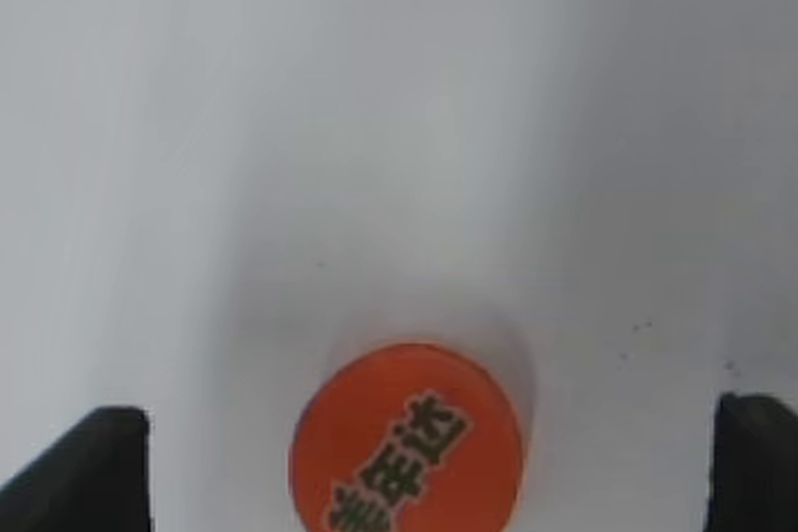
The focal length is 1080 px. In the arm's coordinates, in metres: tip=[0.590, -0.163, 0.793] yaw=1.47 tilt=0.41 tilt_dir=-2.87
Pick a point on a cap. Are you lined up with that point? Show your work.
Cap: at (406, 462)
Where the gripper would land: (453, 447)
Offset right in the image ≈ -0.007 m
Offset up in the image ≈ -0.003 m
Image right, in the arm's axes = (cos(yaw), sin(yaw)) = (cos(1.47), sin(1.47)) = (0.101, 0.995)
Image up, in the arm's axes = (-sin(yaw), cos(yaw)) = (-0.995, 0.101)
Move = offset right × image right + offset up × image up = -0.007 × (0.101, 0.995) + (-0.003) × (-0.995, 0.101) = (0.002, -0.007) m
Goal = tip + move = (0.590, -0.163) + (0.002, -0.007) = (0.592, -0.170) m
Distance to move = √(0.002² + (-0.007)²) = 0.007 m
Lined up (within 0.02 m)? 0.007 < 0.02, so yes
